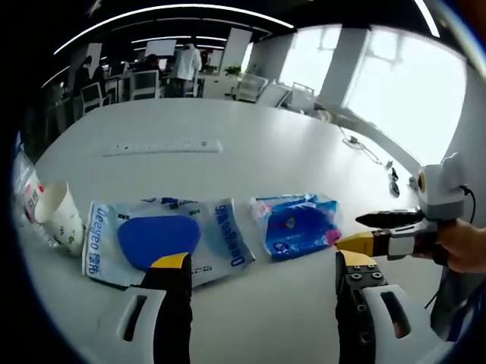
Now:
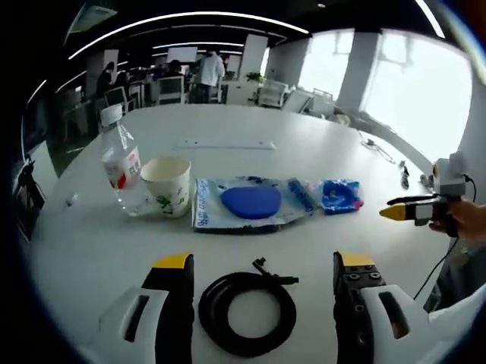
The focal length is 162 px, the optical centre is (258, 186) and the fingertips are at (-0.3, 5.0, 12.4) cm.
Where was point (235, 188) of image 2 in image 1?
[137, 218]
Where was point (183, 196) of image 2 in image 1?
[71, 235]
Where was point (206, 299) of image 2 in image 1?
out of view
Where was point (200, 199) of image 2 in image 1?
[94, 235]
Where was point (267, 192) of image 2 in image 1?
[180, 226]
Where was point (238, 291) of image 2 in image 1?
out of view
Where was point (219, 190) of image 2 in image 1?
[119, 222]
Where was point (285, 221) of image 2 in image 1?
[196, 283]
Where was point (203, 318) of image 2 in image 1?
out of view
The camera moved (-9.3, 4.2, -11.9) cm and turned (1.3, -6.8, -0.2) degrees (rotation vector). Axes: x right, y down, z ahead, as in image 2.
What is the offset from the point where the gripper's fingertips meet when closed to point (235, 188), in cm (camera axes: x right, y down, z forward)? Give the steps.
Same point in image 1: (137, 218)
Lens distortion: too large to triangulate
Depth by eye: about 29.5 cm
Right of the camera = (x - centre x) * depth / focal length = (235 - 258) * 29.5 / 162 = -4.2 cm
Down from the camera = (y - centre y) * depth / focal length = (188 - 186) * 29.5 / 162 = 0.4 cm
Offset = (right, down, depth) - fingertips = (-4.2, 0.4, 29.5) - (-0.3, 5.0, 12.4) = (-3.9, -4.6, 17.1) cm
Is that point where the fingertips would close? no
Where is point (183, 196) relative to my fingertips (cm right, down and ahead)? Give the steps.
Same point in image 1: (71, 235)
Lens distortion: too large to triangulate
Depth by eye: about 21.7 cm
Right of the camera: about -10.9 cm
Down from the camera: about 1.5 cm
Offset = (right, down, depth) - fingertips = (-10.9, 1.5, 21.7) - (-0.3, 5.0, 12.4) = (-10.6, -3.5, 9.3) cm
Is that point where the fingertips would close? no
